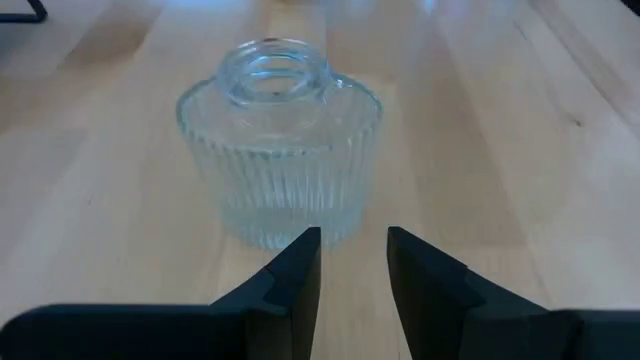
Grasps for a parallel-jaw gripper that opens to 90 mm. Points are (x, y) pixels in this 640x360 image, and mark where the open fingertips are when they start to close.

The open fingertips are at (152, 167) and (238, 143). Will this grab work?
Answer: Yes

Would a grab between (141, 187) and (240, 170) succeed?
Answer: No

